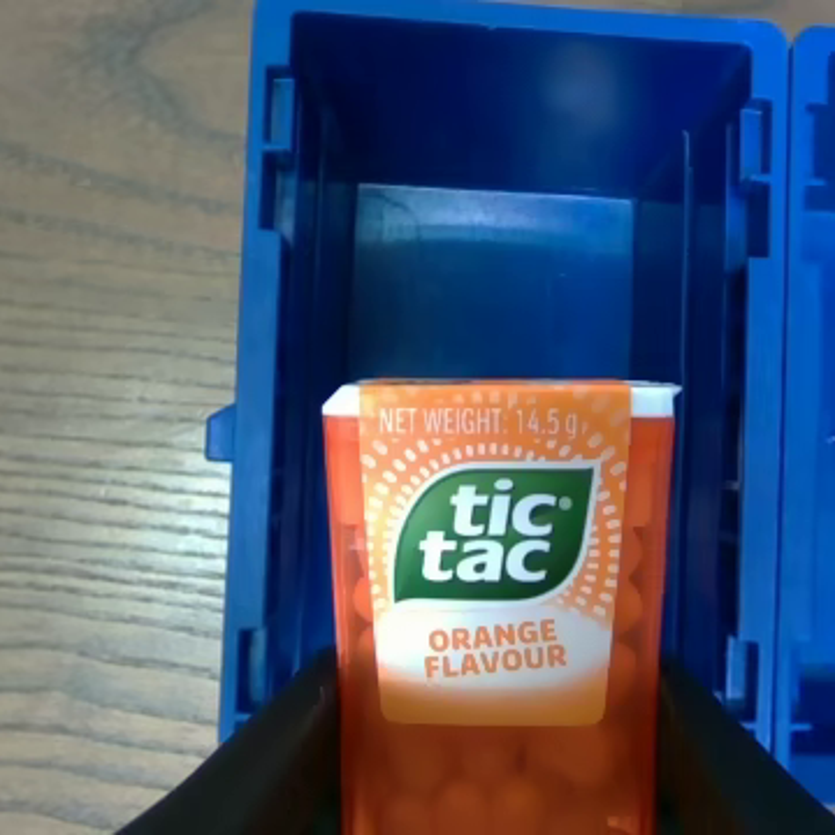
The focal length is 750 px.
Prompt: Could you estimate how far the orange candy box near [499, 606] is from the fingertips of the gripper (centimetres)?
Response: 2.3 centimetres

